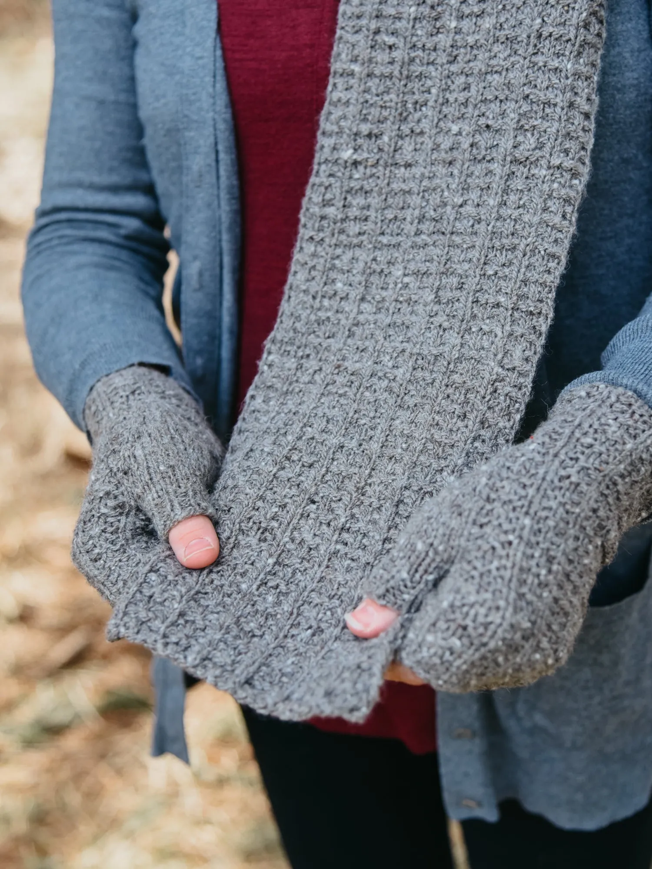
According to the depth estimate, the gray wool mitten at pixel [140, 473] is 67 cm from the camera.
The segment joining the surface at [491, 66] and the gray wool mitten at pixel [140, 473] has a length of 29 cm.
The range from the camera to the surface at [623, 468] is 60 cm.
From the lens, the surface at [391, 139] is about 69 cm away.
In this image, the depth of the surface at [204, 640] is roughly 64 cm.
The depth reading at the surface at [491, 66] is 66 cm.
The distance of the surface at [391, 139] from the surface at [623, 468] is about 23 cm.
